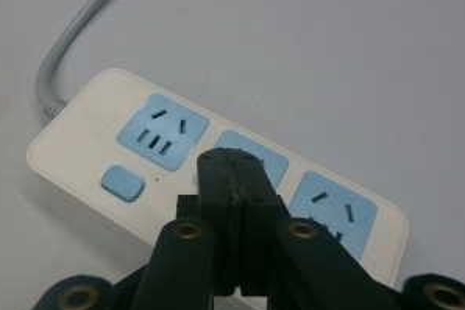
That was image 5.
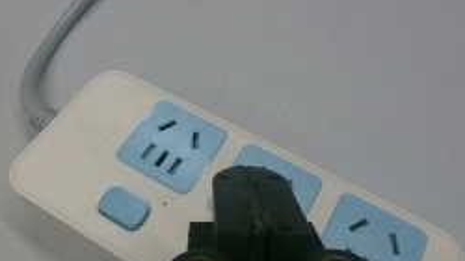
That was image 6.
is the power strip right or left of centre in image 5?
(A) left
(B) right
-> A
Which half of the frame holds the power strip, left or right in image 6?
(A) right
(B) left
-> B
